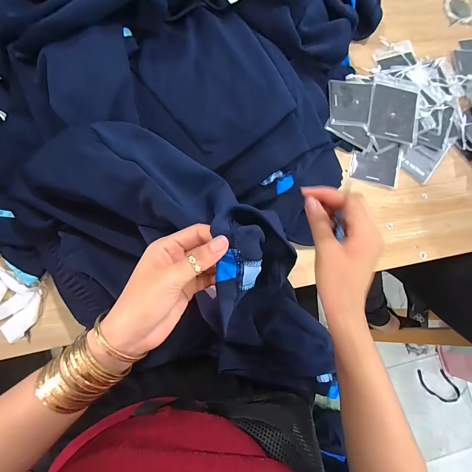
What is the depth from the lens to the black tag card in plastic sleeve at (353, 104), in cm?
49.1
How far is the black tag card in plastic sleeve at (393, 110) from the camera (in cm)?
49.3
